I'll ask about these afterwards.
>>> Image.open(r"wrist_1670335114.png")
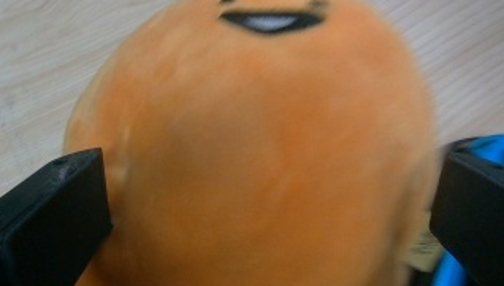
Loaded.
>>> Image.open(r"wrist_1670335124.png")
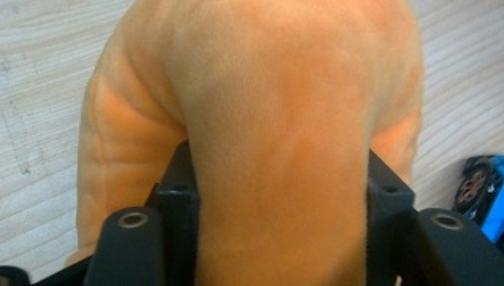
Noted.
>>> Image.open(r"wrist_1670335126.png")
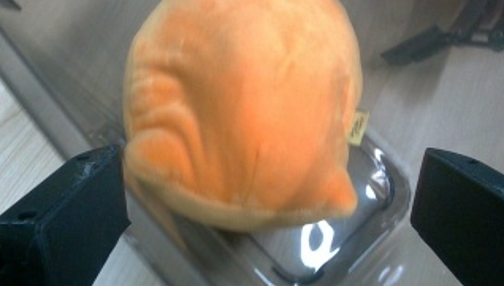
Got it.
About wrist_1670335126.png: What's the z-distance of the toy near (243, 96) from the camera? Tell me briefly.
About 5.5 inches.
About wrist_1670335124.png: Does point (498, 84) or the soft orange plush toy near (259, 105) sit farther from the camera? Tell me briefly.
Farther: point (498, 84)
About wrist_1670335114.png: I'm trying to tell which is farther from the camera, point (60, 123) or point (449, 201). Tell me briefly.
It would be point (60, 123).
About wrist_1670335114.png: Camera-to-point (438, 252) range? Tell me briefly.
About 5.2 inches.
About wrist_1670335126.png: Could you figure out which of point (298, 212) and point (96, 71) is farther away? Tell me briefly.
Looks like point (96, 71).
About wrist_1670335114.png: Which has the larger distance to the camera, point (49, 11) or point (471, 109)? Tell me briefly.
Point (49, 11) is the more distant one.
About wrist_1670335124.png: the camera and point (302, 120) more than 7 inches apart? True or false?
False.
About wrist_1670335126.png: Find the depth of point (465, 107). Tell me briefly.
Approximately 10.3 inches.
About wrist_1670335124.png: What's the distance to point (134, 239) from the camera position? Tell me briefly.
Point (134, 239) sits about 2.6 inches away.
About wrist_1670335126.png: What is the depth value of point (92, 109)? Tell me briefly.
About 9.7 inches from the camera.
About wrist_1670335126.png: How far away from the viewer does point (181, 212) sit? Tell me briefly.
Depth: 6.2 inches.
